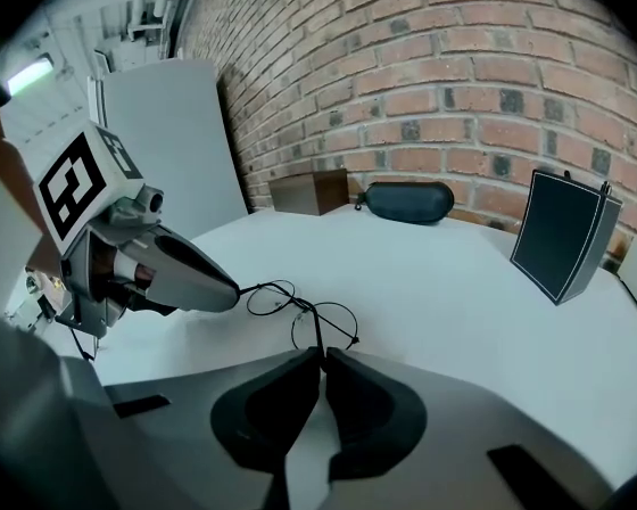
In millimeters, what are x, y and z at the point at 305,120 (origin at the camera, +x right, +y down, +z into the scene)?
(-40, -396, 435)

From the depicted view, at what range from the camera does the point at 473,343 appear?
9.3 centimetres

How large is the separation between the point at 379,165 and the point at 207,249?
0.442 m

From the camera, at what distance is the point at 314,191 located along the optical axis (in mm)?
377

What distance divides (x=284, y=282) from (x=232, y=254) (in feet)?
0.541

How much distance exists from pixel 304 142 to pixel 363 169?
0.221 m

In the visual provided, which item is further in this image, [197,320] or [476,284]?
[197,320]

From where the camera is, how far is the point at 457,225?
0.257m

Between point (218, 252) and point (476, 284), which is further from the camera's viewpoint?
point (218, 252)

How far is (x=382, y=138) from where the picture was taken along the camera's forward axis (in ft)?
1.070

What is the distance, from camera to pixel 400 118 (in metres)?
0.279

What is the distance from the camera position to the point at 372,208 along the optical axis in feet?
1.073

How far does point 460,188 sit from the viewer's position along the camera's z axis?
0.867 ft

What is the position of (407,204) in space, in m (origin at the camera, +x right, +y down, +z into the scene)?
(0.151, -0.088, 0.268)

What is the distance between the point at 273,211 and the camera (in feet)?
1.788

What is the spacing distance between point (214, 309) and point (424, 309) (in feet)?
0.605

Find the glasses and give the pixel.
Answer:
(306, 306)

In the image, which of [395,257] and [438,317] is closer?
[438,317]
